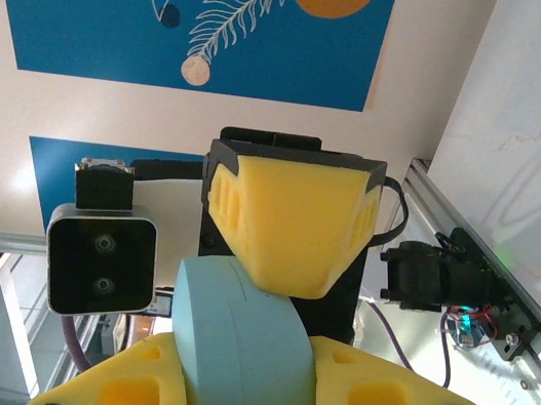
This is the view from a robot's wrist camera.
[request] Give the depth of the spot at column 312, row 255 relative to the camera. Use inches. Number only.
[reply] 3.7
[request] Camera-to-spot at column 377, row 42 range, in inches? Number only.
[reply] 27.0
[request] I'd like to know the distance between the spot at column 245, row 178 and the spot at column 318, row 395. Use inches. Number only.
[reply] 2.0
